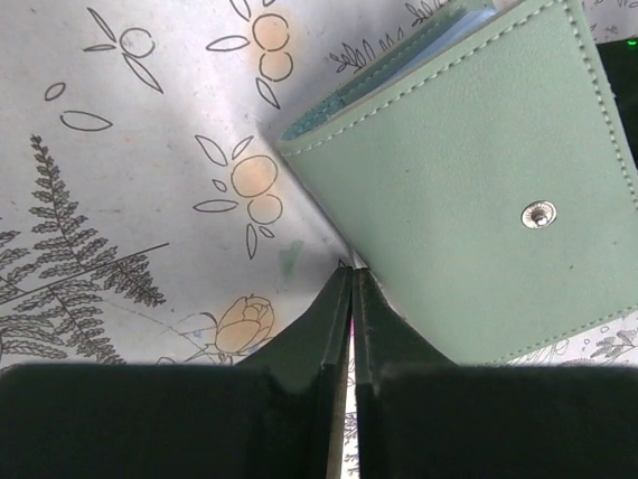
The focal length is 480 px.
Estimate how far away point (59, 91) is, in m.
0.10
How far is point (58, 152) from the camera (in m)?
0.10
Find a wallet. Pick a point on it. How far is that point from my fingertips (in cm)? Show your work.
Where the fingertips would meet: at (352, 276), depth ≈ 14.9 cm
Wallet: at (460, 160), depth ≈ 11.6 cm
Ahead = object depth − fingertip depth = 11.6 − 14.9 = -3.3 cm
Right of the fingertips ≈ 2.6 cm
Down from the fingertips ≈ -3.2 cm
Total distance = √(ahead² + right² + down²) = √((-3.3)² + 2.6² + (-3.2)²) = 5.3 cm
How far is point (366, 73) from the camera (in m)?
0.13
